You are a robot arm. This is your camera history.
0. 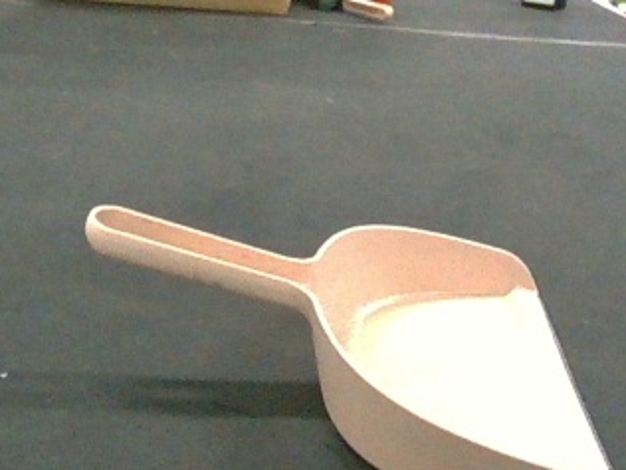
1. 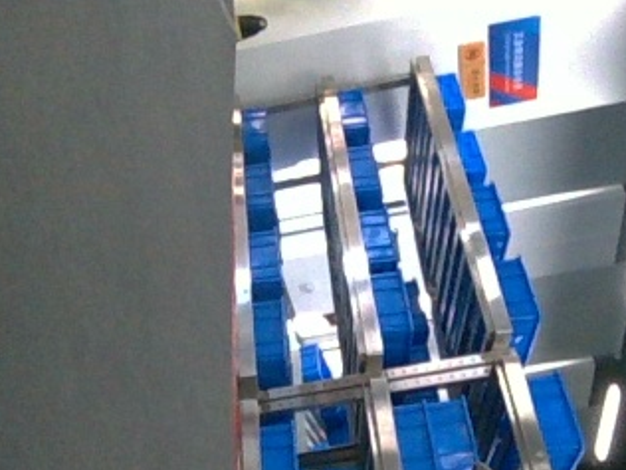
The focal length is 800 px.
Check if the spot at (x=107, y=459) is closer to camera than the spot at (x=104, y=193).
Yes
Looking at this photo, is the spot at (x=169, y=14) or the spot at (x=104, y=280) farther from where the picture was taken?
spot at (x=169, y=14)
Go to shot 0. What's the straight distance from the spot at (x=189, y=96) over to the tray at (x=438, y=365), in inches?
24.7
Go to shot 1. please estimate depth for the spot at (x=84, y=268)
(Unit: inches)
19.2
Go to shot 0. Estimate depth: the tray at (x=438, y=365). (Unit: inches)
18.5
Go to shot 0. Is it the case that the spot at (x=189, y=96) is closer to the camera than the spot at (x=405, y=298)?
No
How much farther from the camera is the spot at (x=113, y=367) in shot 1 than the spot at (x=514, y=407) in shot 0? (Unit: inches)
2.6
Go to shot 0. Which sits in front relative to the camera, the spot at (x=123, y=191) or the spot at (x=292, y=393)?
spot at (x=292, y=393)
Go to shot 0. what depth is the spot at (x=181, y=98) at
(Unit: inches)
39.3
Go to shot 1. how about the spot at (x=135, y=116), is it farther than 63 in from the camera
No
